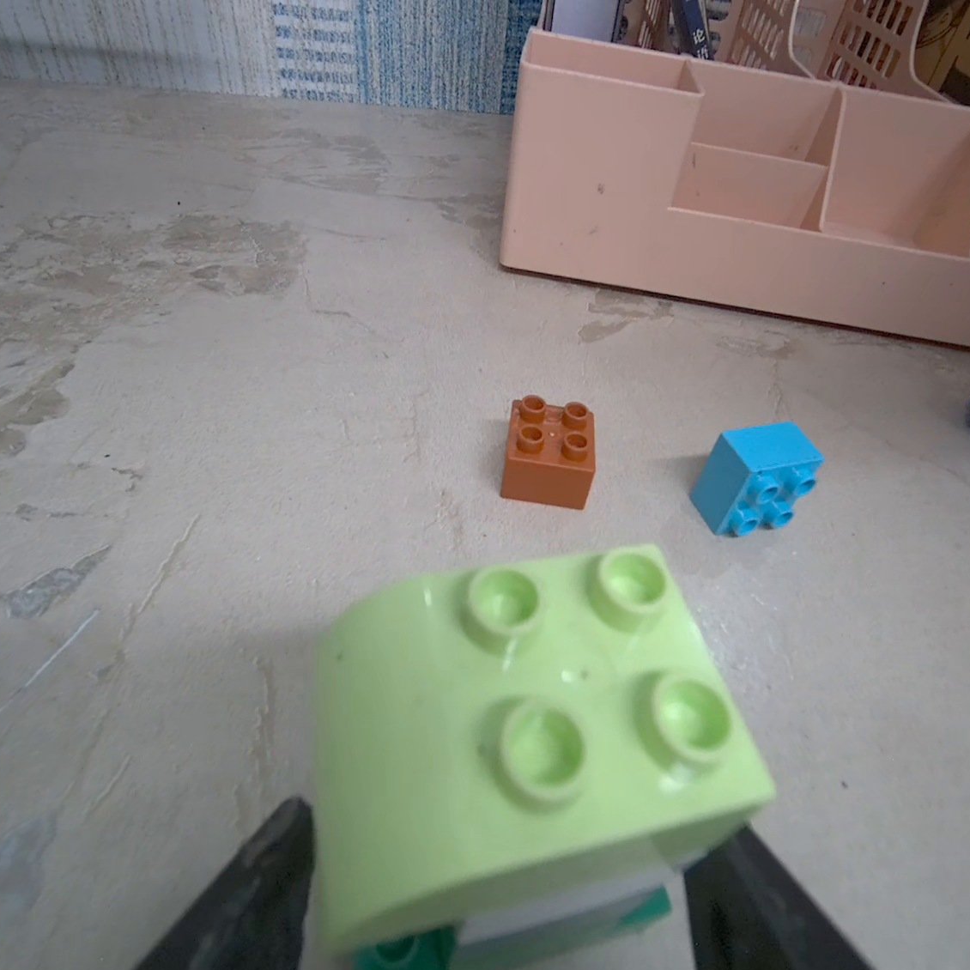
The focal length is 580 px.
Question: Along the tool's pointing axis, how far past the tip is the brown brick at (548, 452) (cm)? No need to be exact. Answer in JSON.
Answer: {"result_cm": 12}

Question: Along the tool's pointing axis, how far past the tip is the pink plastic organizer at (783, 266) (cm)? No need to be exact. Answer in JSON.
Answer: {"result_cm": 24}

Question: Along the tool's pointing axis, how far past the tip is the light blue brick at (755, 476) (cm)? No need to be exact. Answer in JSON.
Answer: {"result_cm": 11}

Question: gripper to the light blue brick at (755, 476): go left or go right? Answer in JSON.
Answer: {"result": "right"}

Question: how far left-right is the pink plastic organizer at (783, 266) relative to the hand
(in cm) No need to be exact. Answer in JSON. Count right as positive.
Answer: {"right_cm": 14}

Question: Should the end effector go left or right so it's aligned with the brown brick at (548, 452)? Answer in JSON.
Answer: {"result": "right"}

